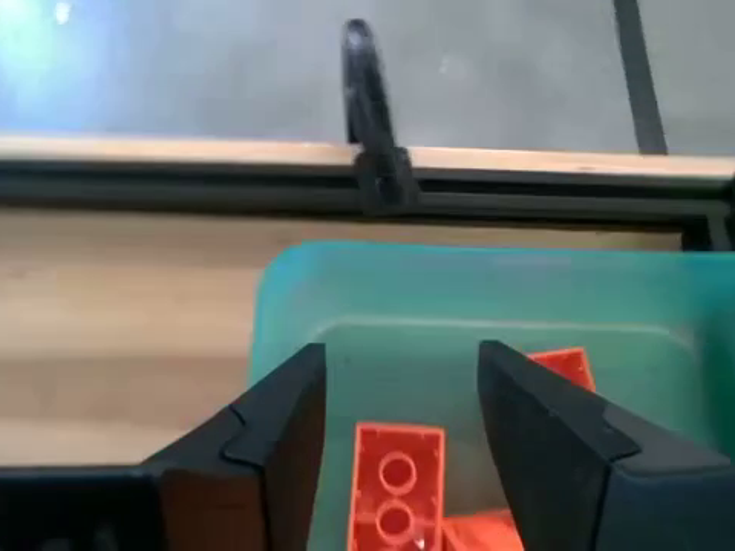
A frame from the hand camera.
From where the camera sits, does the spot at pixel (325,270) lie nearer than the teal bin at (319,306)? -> yes
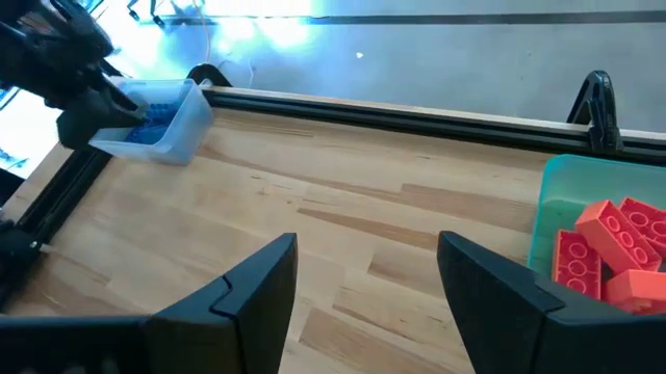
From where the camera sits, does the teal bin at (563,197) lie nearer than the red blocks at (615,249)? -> no
